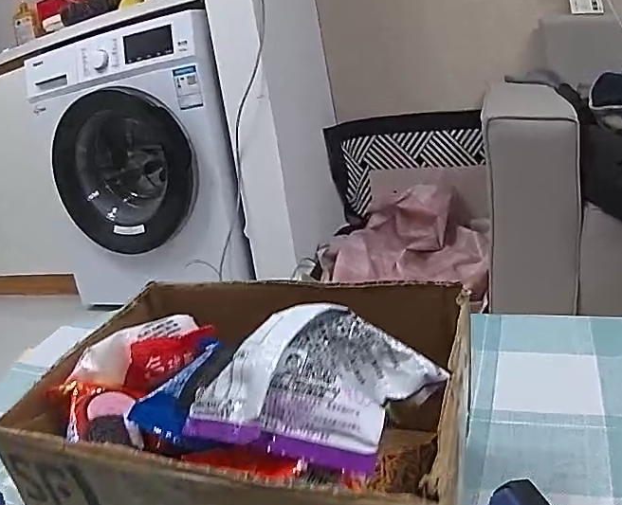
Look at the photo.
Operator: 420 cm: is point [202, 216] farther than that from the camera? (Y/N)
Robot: N.
